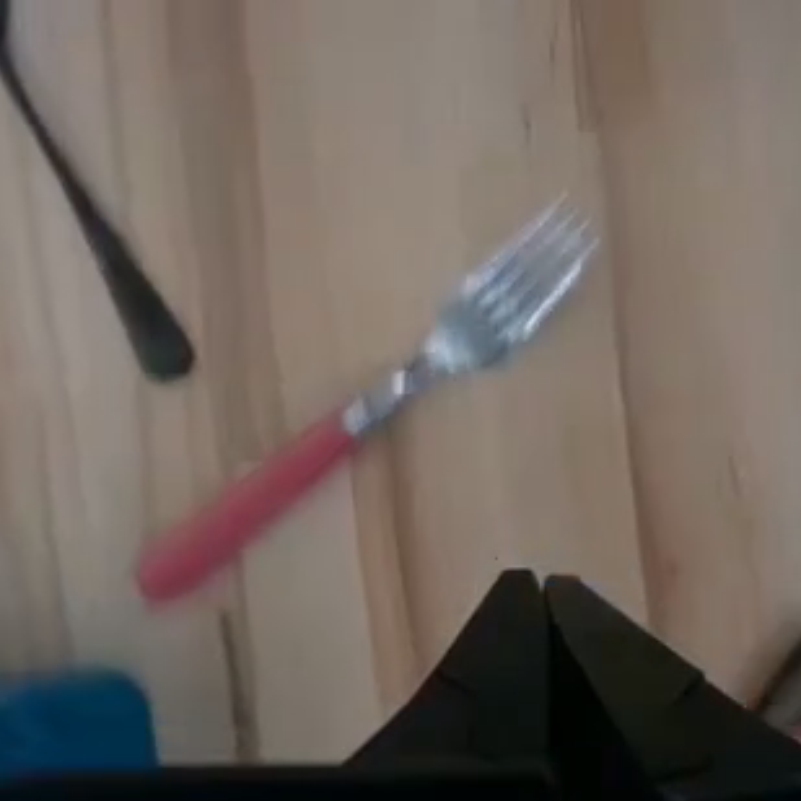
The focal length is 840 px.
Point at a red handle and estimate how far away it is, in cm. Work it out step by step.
Location: (185, 556)
Edges: (140, 590), (349, 436)
Apparent size = sqrt((349 - 140)^2 + (590 - 436)^2) = 260 px
Real size: about 9.4 cm
Distance = focal length * real size / apparent size = 840 * 9.4 / 260 = 30.4 cm
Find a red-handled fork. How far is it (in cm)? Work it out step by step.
Location: (509, 296)
Edges: (152, 600), (589, 230)
Apparent size = sqrt((589 - 152)^2 + (600 - 230)^2) = 573 px
Real size: about 19.7 cm
Distance = focal length * real size / apparent size = 840 * 19.7 / 573 = 28.9 cm
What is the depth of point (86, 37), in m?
0.29
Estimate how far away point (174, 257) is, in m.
0.29
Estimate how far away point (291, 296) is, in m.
0.28
